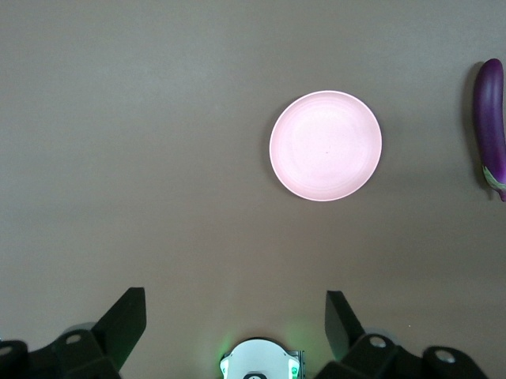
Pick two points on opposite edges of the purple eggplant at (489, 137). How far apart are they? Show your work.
Actual size ~ 21.8 cm
Endpoints: (487, 62), (491, 187)
Size in pixels = sqrt((491 - 487)**2 + (187 - 62)**2) = 125 px
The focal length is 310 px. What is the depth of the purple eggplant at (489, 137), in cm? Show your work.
Distance from the camera = focal length * actual size / size in pixels = 310 * 21.8 / 125 = 54.1 cm
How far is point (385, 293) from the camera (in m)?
0.647
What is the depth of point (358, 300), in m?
0.655
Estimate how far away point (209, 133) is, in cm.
57.5
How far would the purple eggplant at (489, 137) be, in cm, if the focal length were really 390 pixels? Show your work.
Distance from the camera = focal length * actual size / size in pixels = 390 * 21.8 / 125 = 68.0 cm
